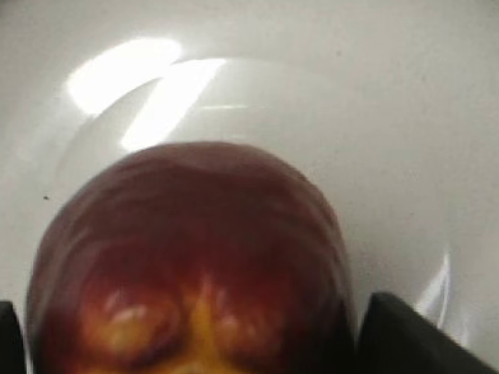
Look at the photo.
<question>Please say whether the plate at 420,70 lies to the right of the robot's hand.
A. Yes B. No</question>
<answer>A</answer>
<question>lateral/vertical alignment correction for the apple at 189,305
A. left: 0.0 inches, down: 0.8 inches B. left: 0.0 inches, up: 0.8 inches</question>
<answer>B</answer>
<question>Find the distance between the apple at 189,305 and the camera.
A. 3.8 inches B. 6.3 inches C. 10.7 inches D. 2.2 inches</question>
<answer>A</answer>
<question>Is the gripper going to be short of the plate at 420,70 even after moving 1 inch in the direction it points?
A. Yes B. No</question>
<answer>A</answer>
